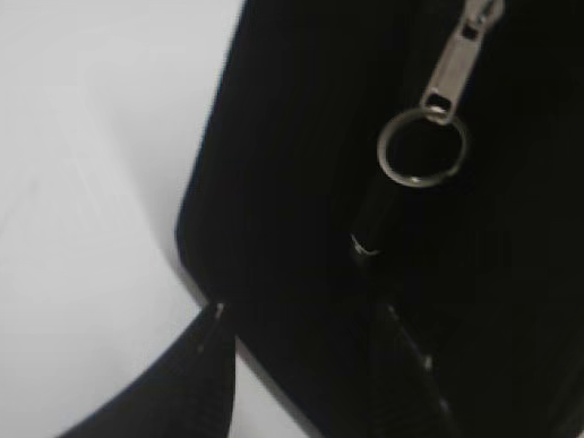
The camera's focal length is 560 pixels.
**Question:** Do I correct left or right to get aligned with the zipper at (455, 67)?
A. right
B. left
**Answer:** A

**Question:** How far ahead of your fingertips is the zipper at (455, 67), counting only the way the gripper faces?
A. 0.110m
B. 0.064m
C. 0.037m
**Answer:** C

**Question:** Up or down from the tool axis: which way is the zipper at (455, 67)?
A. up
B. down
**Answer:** A

